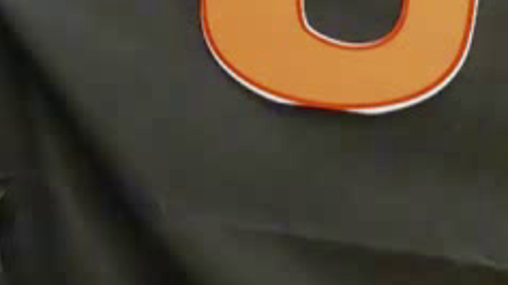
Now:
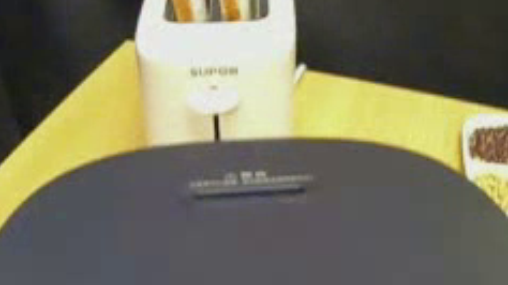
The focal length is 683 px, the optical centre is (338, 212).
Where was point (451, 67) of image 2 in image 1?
out of view
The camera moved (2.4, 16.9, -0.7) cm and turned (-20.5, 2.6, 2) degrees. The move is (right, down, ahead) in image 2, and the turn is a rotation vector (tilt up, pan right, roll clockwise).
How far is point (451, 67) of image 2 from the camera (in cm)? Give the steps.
In image 1: out of view, so can't triangulate
Depth ~ 80.5 cm
